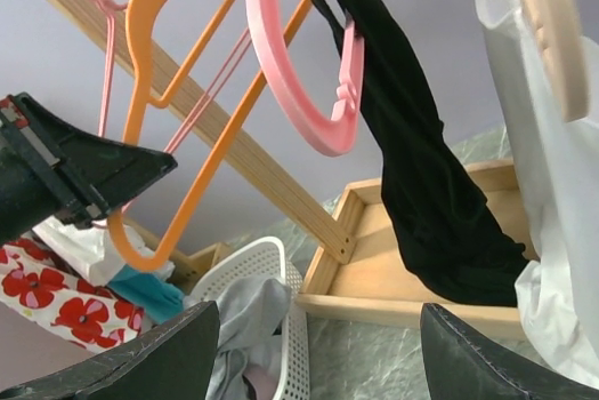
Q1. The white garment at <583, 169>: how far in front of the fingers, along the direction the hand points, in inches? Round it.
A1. about 5 inches

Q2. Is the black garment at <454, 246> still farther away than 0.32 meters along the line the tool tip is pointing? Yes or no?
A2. no

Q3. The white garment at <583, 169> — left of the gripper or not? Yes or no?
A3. no

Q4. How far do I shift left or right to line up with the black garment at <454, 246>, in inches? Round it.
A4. right: 5 inches

